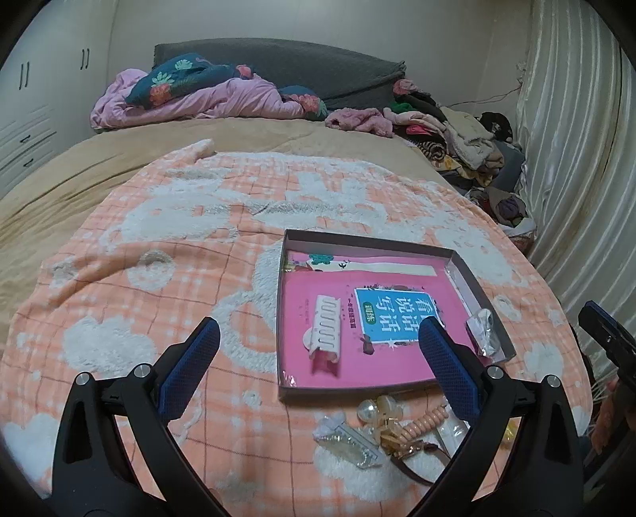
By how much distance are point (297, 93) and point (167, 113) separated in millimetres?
775

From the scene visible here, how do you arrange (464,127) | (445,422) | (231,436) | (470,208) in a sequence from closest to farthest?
(231,436), (445,422), (470,208), (464,127)

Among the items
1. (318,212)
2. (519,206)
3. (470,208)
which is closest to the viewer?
(318,212)

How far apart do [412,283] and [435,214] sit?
0.330 metres

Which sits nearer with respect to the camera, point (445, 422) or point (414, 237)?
point (445, 422)

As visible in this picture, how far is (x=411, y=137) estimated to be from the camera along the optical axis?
4.850ft

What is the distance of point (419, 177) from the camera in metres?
0.829

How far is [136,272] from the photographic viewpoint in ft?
0.883

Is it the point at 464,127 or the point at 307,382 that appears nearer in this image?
the point at 307,382

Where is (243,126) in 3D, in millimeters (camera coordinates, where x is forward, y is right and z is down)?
(1016, -353, -604)

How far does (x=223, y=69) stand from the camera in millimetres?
1113

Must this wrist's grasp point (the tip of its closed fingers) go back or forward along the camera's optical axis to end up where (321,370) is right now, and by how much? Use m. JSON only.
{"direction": "forward", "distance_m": 0.099}

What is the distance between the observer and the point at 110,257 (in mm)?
251

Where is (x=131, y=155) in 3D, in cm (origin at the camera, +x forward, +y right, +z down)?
(61.9, -64.5, -34.1)

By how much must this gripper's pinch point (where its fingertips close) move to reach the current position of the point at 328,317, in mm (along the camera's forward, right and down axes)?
(108, 11, 30)

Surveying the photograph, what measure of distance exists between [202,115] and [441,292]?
141.8cm

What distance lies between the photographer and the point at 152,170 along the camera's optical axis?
498mm

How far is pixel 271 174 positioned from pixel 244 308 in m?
0.406

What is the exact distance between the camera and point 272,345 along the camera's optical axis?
0.808 feet

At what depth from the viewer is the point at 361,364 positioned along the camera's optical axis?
0.792 feet

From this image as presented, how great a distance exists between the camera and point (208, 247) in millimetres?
313

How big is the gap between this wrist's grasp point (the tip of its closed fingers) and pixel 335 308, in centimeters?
12.2

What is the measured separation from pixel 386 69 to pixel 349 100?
0.452m

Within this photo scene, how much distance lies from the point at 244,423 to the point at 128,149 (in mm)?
979

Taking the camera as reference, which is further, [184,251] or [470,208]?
[470,208]

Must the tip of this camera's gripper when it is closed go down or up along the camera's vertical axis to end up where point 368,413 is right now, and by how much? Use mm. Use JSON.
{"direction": "down", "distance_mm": 112}

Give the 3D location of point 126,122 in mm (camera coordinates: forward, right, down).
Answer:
(905, -1070, -733)
